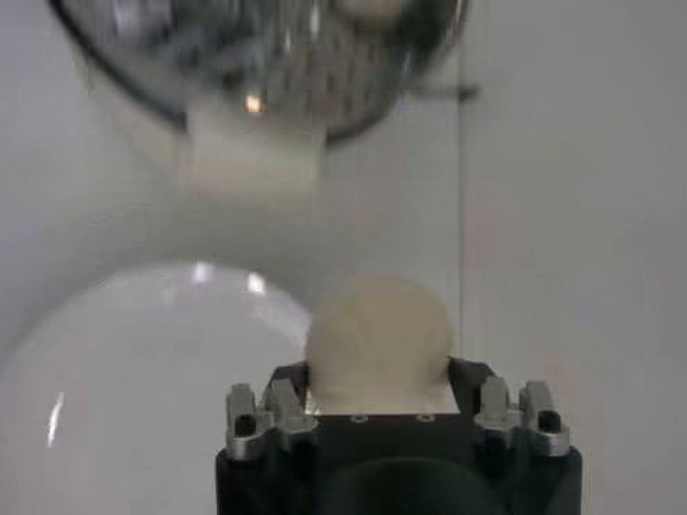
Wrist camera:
Query: the spot at (635, 290) further than 1300 millimetres from cam
Result: no
Query: How far does the camera sit from the spot at (172, 269) (mm)? No need to be exact. Say it as you would aloud.
Result: four hundred twenty-seven millimetres
Query: Tell me if the spot at (572, 357) is farther away than the steamer at (259, 49).
Result: yes
Query: Based on this photo, what's the distance between the steamer at (259, 49) and the spot at (633, 437) (mm)? No need to be exact. Say it as you would aloud.
Result: seven hundred seven millimetres
Query: Out of the spot at (349, 160) and the spot at (356, 23), which one is the farther away?
Result: the spot at (349, 160)
Query: What's the z-distance of the spot at (477, 170) from the camera (mm)? No need to be exact. Say it as you would aloud.
Result: five hundred eighty-eight millimetres
Query: Estimate the distance that separates the spot at (349, 160) and the spot at (572, 357). Answer in mm. No need to be exact. Say it as you would aloud.
Result: four hundred six millimetres
Query: What's the camera's distance to the spot at (633, 437) (mm)? No need to be exact. Say it as you would aloud.
Result: six hundred forty-seven millimetres
